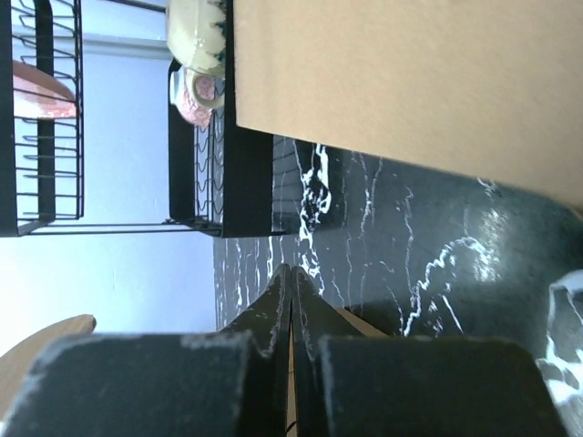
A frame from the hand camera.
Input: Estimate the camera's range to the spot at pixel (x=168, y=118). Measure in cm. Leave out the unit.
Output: 67.9
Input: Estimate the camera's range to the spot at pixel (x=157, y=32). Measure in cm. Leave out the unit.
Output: 60.8
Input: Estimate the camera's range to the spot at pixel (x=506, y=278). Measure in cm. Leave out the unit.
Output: 14.2
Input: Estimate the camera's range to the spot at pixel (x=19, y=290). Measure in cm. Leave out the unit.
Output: 70.1
